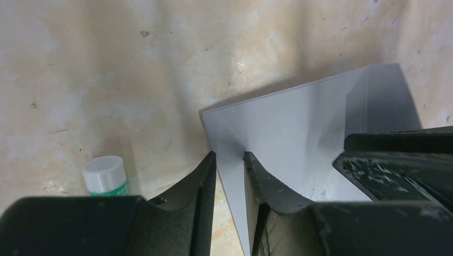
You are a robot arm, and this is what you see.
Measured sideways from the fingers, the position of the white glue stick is 2.5 inches to the left.
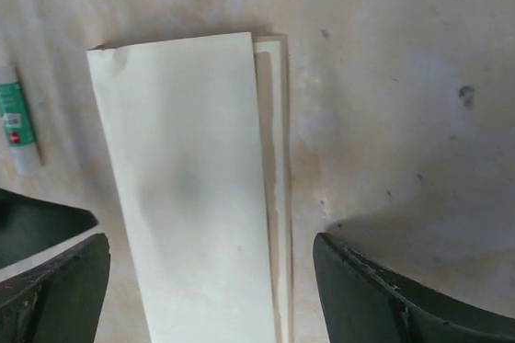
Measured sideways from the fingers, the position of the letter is 0.4 inches to the left.
